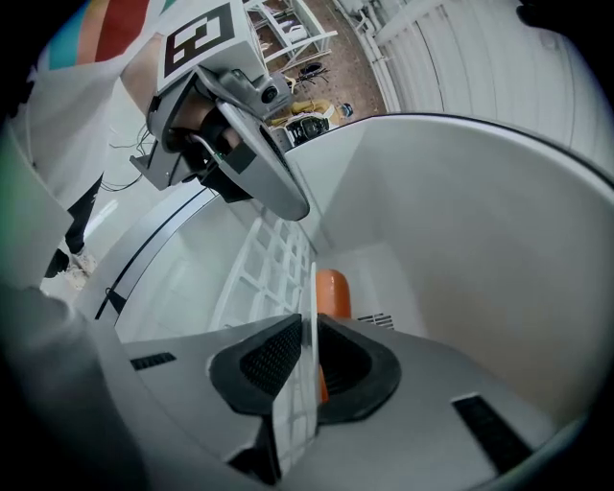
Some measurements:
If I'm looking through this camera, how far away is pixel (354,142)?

154 mm

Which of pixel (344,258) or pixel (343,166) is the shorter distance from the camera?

pixel (343,166)

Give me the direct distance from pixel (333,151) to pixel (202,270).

338 mm

